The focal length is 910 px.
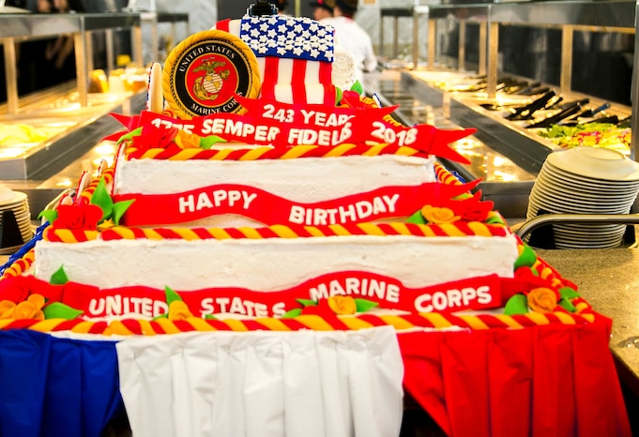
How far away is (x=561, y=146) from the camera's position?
152 inches

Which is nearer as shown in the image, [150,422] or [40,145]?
[150,422]

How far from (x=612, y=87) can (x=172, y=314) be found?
1189 centimetres

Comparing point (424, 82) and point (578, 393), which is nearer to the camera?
point (578, 393)

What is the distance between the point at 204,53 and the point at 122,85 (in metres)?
4.25

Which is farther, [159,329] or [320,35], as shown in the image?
[320,35]

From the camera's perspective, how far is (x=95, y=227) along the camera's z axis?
1.80 metres

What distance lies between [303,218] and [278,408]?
0.41 metres

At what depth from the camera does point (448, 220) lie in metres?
1.85

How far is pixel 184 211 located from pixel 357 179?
0.37 metres

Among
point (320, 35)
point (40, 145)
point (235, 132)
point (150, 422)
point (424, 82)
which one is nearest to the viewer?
point (150, 422)

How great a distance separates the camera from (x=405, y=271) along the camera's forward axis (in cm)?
181

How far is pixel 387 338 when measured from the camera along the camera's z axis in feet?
5.47

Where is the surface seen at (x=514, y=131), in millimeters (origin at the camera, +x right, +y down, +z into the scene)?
(929, -416, 4367)

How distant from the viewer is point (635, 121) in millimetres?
3368

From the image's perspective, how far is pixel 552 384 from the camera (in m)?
1.72

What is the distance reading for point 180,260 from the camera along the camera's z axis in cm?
178

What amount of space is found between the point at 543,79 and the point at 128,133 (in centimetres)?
1161

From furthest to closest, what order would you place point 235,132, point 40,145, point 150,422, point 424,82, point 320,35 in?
point 424,82 > point 40,145 > point 320,35 > point 235,132 > point 150,422

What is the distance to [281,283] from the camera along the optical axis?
1811 millimetres

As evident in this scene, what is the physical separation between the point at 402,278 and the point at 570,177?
1.21m

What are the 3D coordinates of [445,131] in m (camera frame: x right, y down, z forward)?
(0.27, -0.18, 1.94)

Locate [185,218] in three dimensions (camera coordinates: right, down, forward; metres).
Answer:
(-0.28, 0.00, 1.88)
